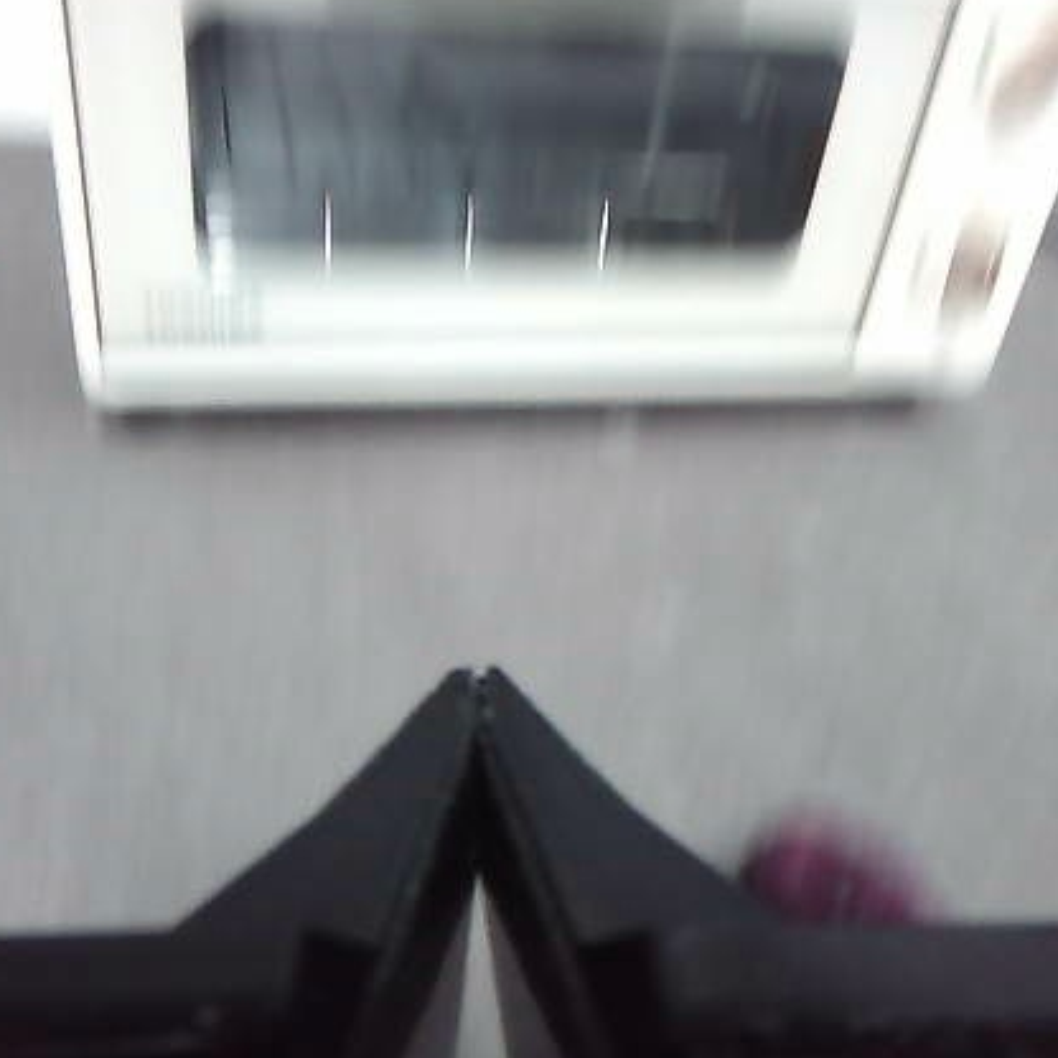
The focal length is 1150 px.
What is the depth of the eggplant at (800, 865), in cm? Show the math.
Physical size ≈ 4.9 cm
Endpoints: (739, 863), (911, 869)
Size in pixels = √((911 - 739)² + (869 - 863)²) = 172 px
Depth = focal length × physical size / size in pixels = 1150 × 4.9 / 172 = 32.8 cm
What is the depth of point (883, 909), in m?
0.30
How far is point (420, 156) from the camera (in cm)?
38.9
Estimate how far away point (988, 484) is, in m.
0.50
